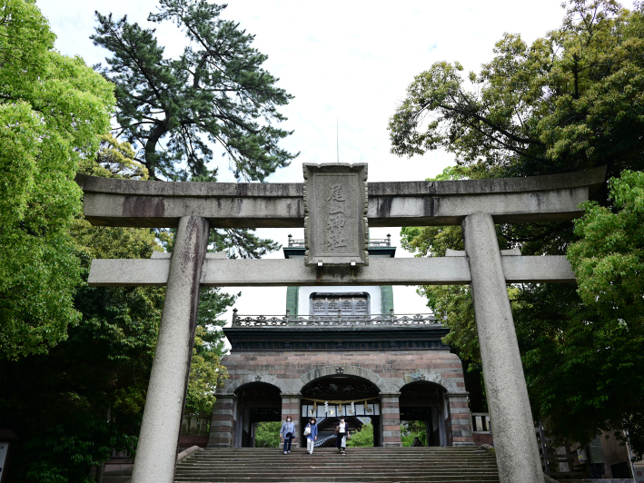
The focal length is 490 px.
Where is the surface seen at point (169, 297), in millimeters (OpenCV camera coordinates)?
(-2610, 956, 8555)

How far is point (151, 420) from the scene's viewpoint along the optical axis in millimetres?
7688

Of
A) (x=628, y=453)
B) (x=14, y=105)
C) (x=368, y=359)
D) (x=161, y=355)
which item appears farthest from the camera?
(x=368, y=359)

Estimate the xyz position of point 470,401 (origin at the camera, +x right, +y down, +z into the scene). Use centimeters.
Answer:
(705, 763, 2335)

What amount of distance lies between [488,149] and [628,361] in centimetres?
602

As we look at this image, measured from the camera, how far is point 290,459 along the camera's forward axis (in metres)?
14.2

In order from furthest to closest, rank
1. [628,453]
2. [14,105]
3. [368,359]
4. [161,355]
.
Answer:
[368,359] → [628,453] → [161,355] → [14,105]

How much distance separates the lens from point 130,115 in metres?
18.6

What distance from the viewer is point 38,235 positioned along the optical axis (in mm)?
9152

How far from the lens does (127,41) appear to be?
17704 mm

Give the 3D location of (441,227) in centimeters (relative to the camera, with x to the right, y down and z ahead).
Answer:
(355, -42, 1456)

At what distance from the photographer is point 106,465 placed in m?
16.3

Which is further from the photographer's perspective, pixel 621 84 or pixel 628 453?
pixel 628 453

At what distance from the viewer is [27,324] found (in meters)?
9.16

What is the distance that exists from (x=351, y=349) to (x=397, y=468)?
712 cm

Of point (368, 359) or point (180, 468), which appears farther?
point (368, 359)

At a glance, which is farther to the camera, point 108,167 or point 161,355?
point 108,167

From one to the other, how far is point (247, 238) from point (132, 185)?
29.1ft

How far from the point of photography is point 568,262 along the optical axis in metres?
8.51

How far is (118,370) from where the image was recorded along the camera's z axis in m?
13.2

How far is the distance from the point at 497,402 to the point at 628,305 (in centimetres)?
262

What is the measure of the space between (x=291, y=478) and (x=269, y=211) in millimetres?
7182

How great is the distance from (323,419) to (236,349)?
9.58 metres
